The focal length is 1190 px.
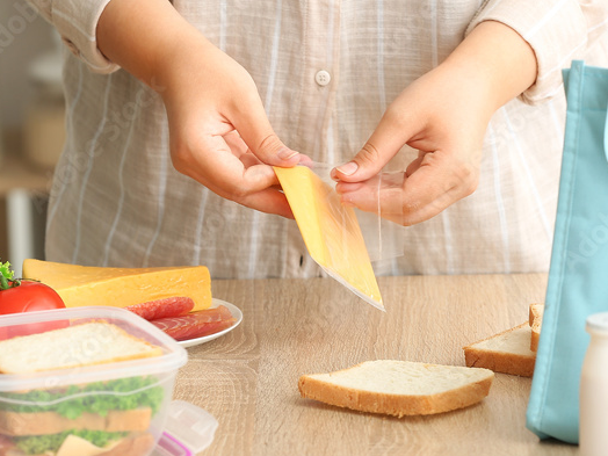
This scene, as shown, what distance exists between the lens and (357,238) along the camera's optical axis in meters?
1.17

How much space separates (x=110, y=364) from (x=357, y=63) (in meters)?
0.67

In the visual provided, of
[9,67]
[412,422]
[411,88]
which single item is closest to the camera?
[412,422]

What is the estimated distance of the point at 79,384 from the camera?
0.83 meters

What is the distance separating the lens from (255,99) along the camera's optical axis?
46.7 inches

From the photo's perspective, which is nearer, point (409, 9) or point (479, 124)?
point (479, 124)

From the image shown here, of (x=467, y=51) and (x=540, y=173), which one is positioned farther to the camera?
(x=540, y=173)

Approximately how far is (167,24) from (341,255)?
0.33 metres

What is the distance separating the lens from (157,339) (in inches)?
36.2

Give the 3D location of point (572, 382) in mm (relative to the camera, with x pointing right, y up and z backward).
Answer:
(206, -118, -905)

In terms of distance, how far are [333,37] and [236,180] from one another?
318 mm

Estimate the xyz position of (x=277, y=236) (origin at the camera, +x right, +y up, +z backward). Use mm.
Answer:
(-32, -10, -1452)

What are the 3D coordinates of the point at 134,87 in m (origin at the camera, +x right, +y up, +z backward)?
(-0.21, 0.17, -1.48)

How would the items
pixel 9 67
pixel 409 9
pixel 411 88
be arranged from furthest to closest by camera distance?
pixel 9 67, pixel 409 9, pixel 411 88

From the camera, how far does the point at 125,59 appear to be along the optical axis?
131 cm

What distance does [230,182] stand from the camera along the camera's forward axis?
1.15 metres

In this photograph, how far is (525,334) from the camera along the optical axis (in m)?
1.10

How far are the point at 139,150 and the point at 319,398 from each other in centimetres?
57

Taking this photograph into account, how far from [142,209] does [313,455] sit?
0.65 m

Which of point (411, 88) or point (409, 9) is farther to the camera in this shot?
point (409, 9)

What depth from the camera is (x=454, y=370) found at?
3.39 ft

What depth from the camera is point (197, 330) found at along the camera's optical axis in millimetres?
1167

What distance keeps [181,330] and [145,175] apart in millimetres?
370
